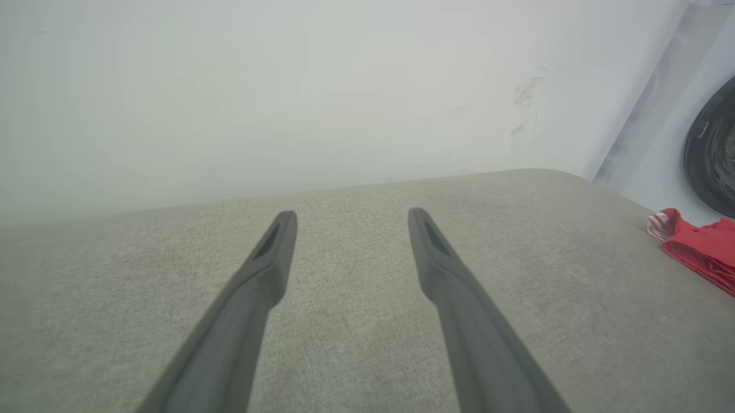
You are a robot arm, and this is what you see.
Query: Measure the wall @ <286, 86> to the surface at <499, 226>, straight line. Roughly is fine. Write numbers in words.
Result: three hundred seventy-one millimetres
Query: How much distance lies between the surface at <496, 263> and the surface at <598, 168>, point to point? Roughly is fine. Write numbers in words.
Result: nine hundred ninety-nine millimetres
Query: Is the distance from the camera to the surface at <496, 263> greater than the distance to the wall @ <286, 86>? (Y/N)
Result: N
